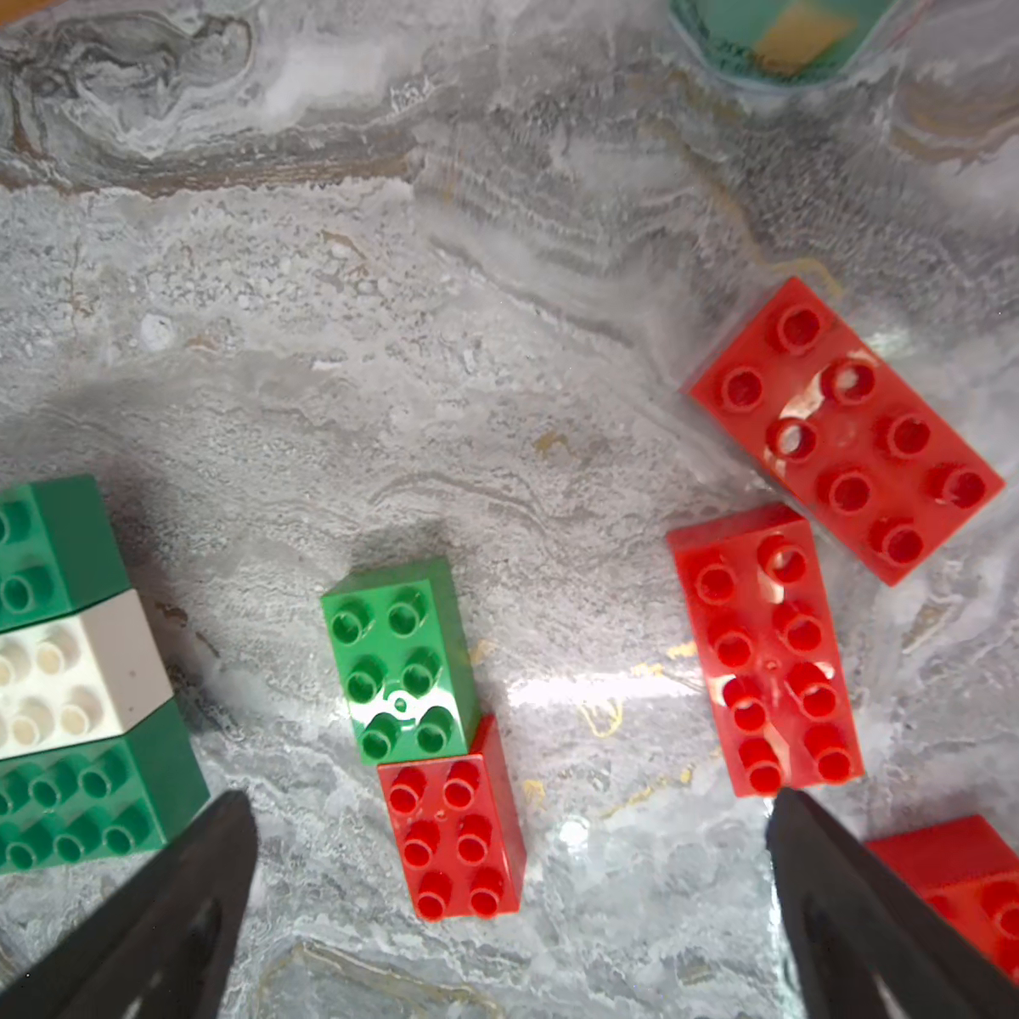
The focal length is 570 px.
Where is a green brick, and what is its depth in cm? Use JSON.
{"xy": [400, 661], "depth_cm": 15.4}
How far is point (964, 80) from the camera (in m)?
0.128
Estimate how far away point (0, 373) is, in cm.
17.9
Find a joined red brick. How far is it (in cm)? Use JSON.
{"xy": [453, 829], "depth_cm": 16.3}
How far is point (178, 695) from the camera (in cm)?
19.1
